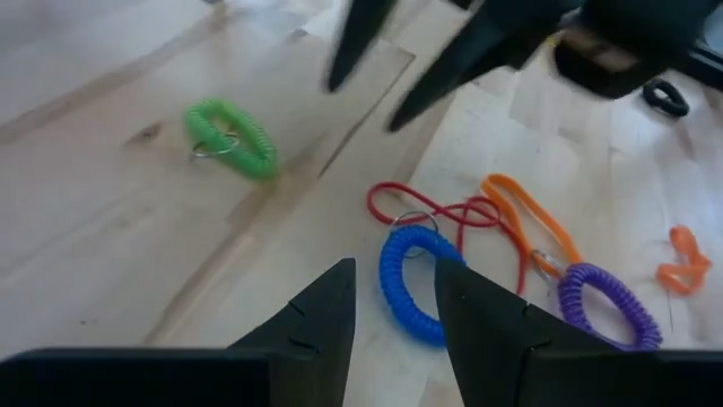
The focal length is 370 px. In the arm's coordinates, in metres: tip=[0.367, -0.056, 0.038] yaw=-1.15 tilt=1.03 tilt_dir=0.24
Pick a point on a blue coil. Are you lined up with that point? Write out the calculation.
Blue coil: at (409, 282)
Spot straight below the gripper: (351, 331)
Gap right in the image ≈ 0.028 m
Gap up in the image ≈ 0.026 m
Image right, in the arm's axes = (cos(yaw), sin(yaw)) = (cos(-1.15), sin(-1.15)) = (0.408, -0.913)
Image up, in the arm's axes = (-sin(yaw), cos(yaw)) = (0.913, 0.408)
Move = gap right × image right + gap up × image up = 0.028 × (0.408, -0.913) + 0.026 × (0.913, 0.408) = (0.035, -0.015) m
New position = tip + move = (0.367, -0.056) + (0.035, -0.015) = (0.402, -0.071) m
Distance to move = √(0.035² + (-0.015)²) = 0.038 m
Lined up (within 0.02 m)? 0.038 ≥ 0.02, so no
